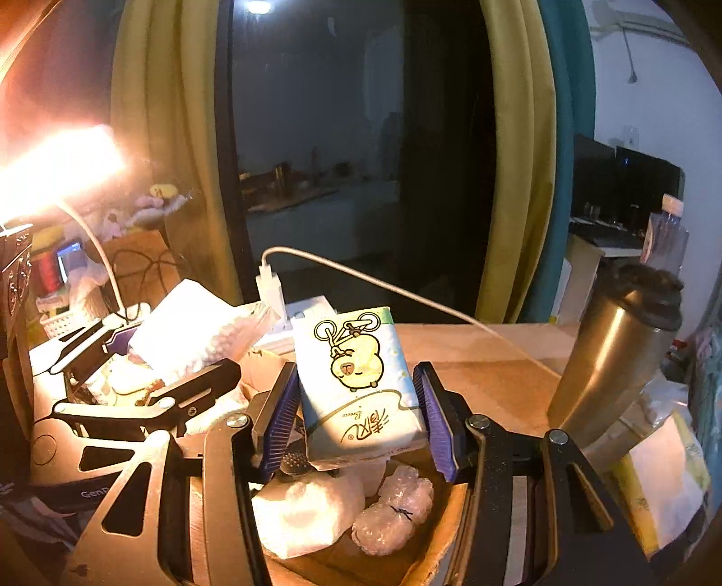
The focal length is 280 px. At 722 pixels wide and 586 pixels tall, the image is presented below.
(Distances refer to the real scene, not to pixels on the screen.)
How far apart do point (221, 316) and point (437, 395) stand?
0.114 meters

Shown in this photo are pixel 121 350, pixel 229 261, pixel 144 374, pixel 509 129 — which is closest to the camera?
pixel 121 350

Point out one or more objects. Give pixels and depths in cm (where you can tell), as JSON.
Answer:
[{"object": "cardboard tray", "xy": [433, 555]}, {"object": "worktop", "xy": [488, 361], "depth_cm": 30.0}]

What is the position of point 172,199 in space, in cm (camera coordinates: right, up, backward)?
(-29.4, 15.2, -35.2)

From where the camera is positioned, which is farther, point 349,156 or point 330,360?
point 349,156

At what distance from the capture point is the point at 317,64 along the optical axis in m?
0.508

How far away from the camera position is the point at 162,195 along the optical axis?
0.337 m

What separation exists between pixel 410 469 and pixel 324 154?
0.660 meters

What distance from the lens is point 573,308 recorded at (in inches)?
31.63

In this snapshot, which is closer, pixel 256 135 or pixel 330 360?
pixel 330 360

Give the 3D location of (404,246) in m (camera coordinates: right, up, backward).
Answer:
(0.135, 0.138, -0.782)

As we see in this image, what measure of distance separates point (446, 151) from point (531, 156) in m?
0.241

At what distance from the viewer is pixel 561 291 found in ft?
2.682

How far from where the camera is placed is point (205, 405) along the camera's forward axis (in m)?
0.111

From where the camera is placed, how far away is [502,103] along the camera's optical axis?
1.645ft

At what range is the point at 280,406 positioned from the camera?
8.8cm

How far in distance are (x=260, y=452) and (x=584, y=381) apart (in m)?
0.231

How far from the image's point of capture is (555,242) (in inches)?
27.02
